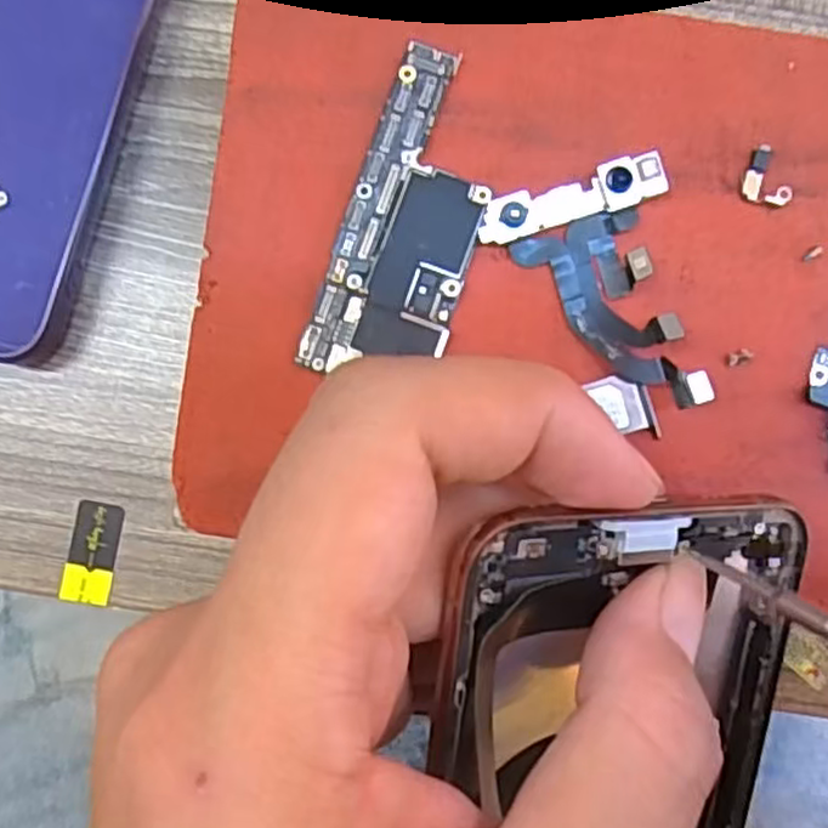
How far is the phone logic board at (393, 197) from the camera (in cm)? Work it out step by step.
Endpoints: (441, 49), (326, 372)
True size ≈ 6.6 cm
Size in the image = √((441 - 326)² + (372 - 49)²) = 343 px
Focal length ≈ 820 px
Distance = focal length · true size / size in the image = 820 · 6.6 / 343 = 15.8 cm
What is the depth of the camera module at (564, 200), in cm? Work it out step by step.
Endpoints: (478, 229), (665, 171)
True size ≈ 3.7 cm
Size in the image = √((665 - 478)² + (229 - 171)²) = 196 px
Distance = focal length · true size / size in the image = 820 · 3.7 / 196 = 15.5 cm
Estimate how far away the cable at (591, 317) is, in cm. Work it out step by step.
Endpoints: (597, 215), (681, 408)
True size ≈ 4.1 cm
Size in the image = √((681 - 597)² + (408 - 215)²) = 210 px
Distance = focal length · true size / size in the image = 820 · 4.1 / 210 = 16.0 cm
